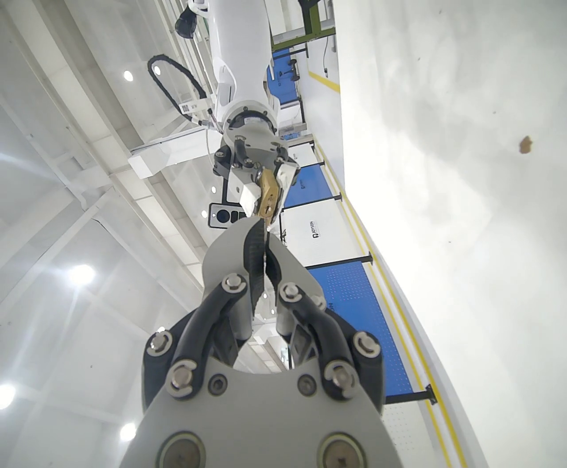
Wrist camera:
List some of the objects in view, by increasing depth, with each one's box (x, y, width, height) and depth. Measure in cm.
1. white pegboard panel: [383, 402, 63, 66], 147.8 cm
2. blue pegboard panel: [310, 262, 102, 134], 238.2 cm
3. blue pegboard panel: [284, 165, 48, 42], 411.8 cm

